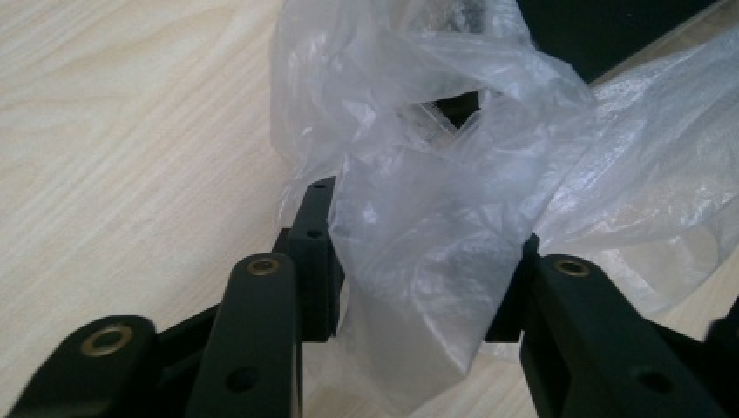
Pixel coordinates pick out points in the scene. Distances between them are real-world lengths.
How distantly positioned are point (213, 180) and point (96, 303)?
0.185 ft

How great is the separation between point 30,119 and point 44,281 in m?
0.060

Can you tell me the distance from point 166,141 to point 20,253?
0.060 meters

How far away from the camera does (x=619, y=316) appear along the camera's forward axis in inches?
2.46

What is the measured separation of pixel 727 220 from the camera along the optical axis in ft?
0.539

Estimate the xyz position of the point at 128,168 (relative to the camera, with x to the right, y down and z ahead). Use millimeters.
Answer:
(-88, -15, 137)

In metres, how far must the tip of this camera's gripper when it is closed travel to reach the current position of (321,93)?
0.058

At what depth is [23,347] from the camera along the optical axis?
0.121m

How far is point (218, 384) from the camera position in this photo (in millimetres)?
49

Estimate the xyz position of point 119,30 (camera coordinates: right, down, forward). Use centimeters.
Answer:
(-9.9, -7.1, 14.8)

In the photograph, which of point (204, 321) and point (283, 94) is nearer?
point (204, 321)

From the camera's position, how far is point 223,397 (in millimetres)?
47

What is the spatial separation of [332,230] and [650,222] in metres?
0.147

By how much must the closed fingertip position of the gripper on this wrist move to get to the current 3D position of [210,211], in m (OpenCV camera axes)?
(-0.068, -0.001, 0.026)

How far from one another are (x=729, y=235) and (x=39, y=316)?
0.269m

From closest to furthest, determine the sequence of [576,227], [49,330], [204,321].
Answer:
[204,321], [49,330], [576,227]

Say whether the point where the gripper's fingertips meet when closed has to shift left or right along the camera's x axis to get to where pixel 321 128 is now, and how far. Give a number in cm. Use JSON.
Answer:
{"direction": "left", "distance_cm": 2.7}

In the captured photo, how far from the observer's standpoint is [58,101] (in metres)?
0.139

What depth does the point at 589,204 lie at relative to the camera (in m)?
0.153

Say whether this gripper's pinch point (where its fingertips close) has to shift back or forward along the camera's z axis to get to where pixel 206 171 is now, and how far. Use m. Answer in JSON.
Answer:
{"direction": "forward", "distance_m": 0.029}

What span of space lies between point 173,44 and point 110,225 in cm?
7.5

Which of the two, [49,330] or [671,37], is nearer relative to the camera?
[49,330]

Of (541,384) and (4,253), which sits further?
(4,253)

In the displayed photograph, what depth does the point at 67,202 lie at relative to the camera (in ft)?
0.433

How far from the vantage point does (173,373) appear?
0.064m

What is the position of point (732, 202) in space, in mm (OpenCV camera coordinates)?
(160, -3, 166)

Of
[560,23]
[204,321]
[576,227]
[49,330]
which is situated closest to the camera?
[204,321]
